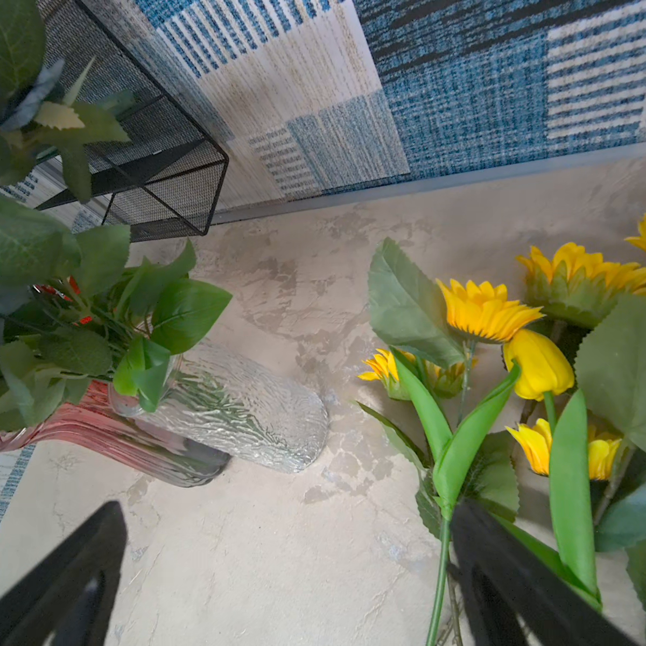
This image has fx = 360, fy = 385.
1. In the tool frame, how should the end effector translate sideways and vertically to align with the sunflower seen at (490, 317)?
Right 13.8cm and down 2.4cm.
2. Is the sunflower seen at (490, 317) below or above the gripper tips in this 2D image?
Above.
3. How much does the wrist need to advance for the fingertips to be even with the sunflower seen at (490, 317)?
16.6cm.
